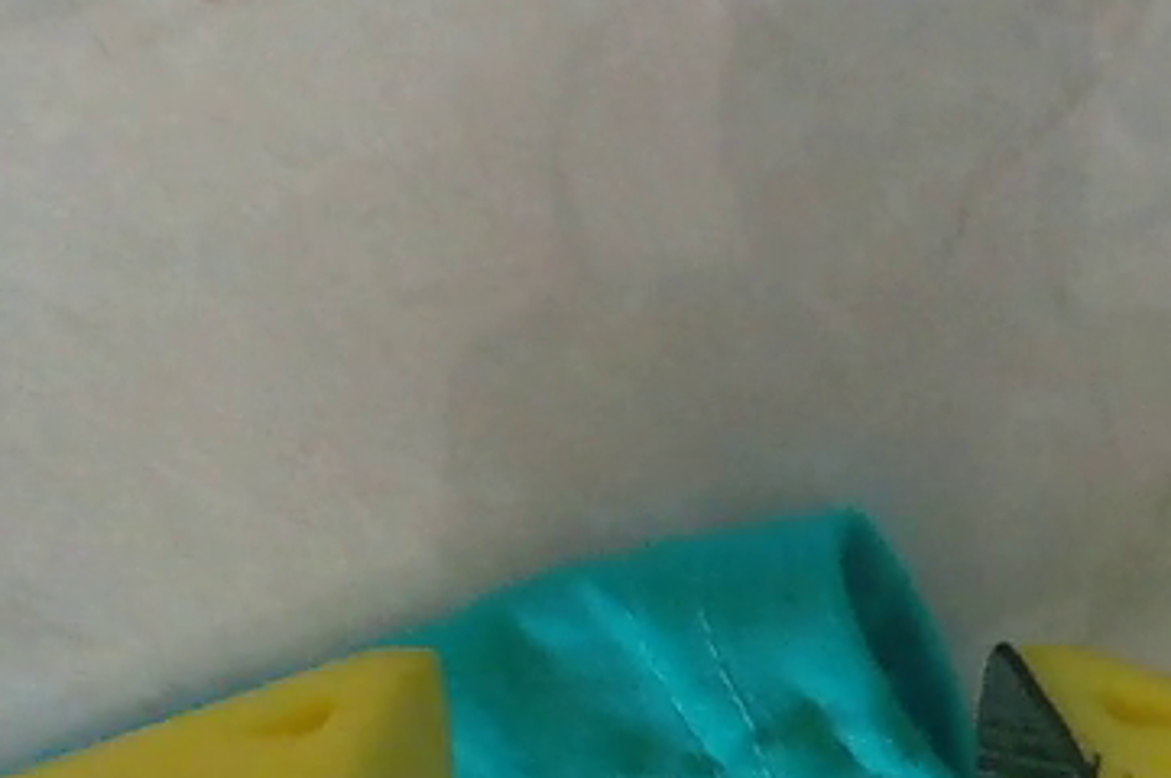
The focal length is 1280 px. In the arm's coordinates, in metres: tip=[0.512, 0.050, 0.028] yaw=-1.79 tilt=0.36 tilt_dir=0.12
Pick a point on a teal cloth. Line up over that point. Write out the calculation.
Teal cloth: pixel (715, 730)
Going straight down, the gripper lands at: (731, 651)
Gap right in the image ≈ -0.001 m
Gap up in the image ≈ -0.007 m
Image right, in the arm's axes = (cos(yaw), sin(yaw)) = (cos(-1.79), sin(-1.79)) = (-0.217, -0.976)
Image up, in the arm's axes = (-sin(yaw), cos(yaw)) = (0.976, -0.217)
Move = gap right × image right + gap up × image up = -0.001 × (-0.217, -0.976) + (-0.007) × (0.976, -0.217) = (-0.007, 0.002) m
New position = tip + move = (0.512, 0.050) + (-0.007, 0.002) = (0.505, 0.052) m
Length of the move = √((-0.007)² + 0.002²) = 0.007 m
Lined up before the move (within 0.02 m)? 0.007 < 0.02, so yes
